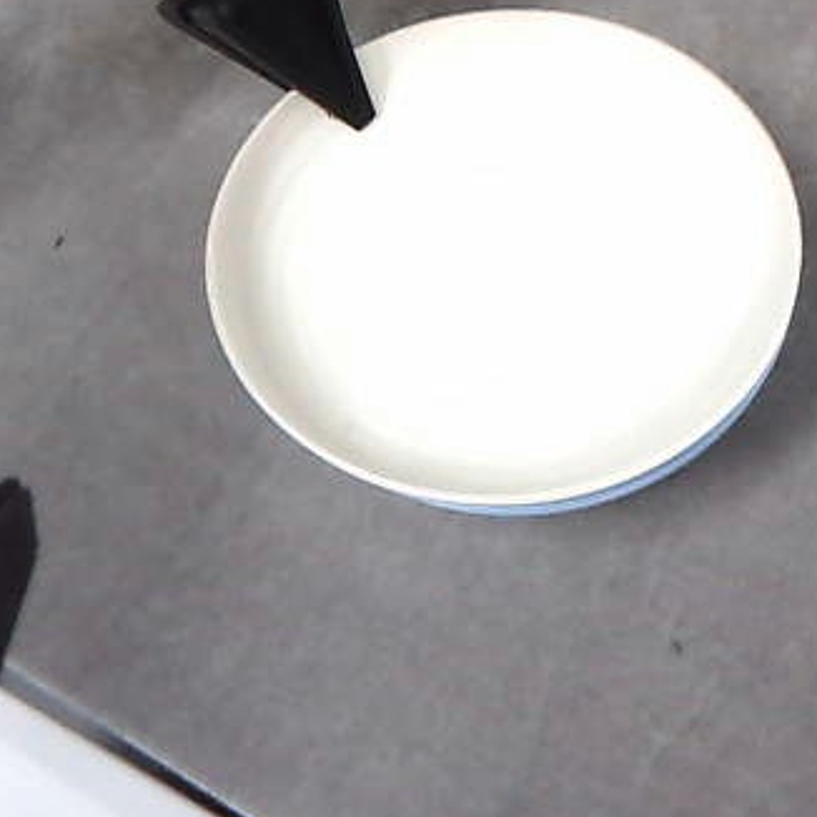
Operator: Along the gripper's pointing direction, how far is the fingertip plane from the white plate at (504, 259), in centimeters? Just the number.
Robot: 30.0
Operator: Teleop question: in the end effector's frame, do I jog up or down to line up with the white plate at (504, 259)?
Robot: down
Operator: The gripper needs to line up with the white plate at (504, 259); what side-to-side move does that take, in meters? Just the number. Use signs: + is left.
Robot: -0.022
